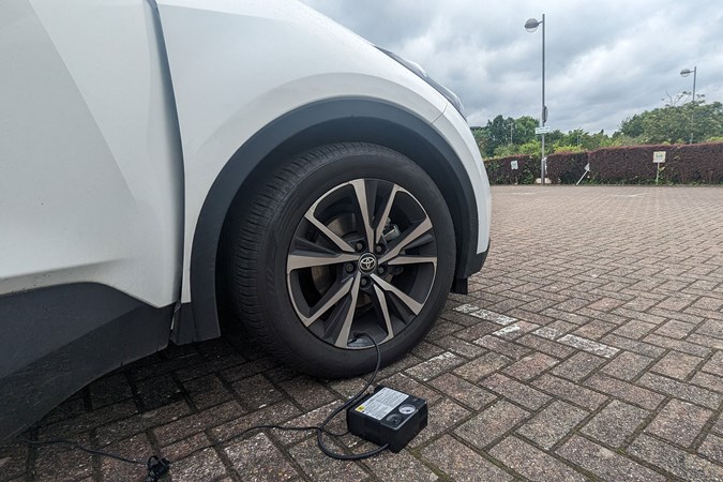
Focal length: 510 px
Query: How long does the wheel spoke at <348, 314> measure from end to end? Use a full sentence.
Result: Along its longest axis, the wheel spoke at <348, 314> measures 0.22 m.
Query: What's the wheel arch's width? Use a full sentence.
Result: In reality, the wheel arch is 0.73 m wide.
